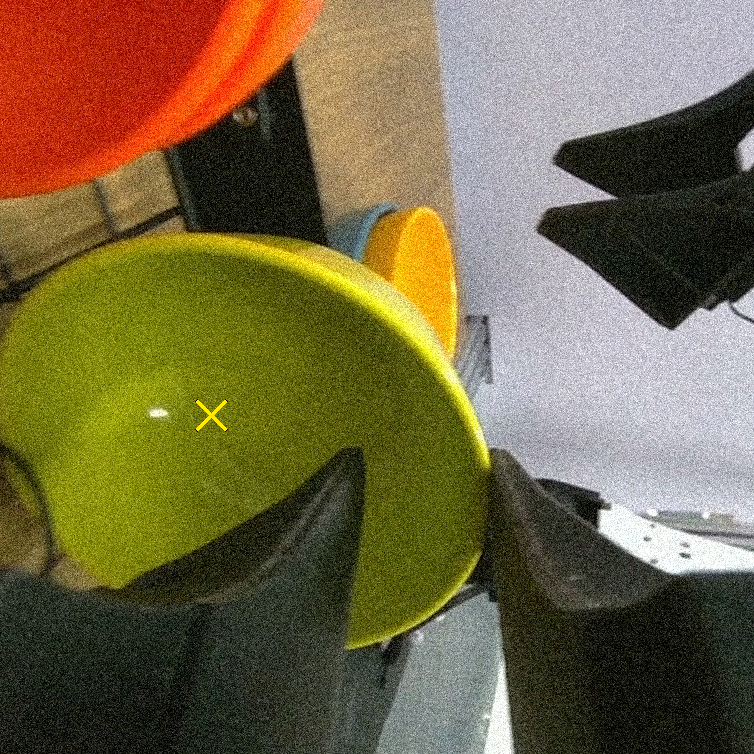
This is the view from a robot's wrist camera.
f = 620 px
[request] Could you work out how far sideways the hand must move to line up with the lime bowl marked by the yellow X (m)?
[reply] It's 0.059 m left.
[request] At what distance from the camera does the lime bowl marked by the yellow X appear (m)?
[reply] 0.169 m or so.
